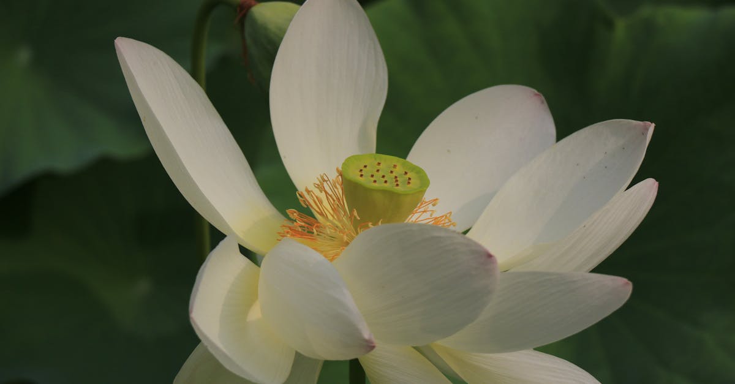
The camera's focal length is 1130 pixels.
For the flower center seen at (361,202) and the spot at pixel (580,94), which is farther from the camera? spot at pixel (580,94)
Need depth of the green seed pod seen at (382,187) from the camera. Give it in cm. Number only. 40.7
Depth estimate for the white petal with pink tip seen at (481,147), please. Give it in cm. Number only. 45.2
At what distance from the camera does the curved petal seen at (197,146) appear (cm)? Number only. 39.7
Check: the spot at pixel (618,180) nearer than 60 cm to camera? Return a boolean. True
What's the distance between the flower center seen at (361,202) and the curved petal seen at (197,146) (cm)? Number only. 6.4
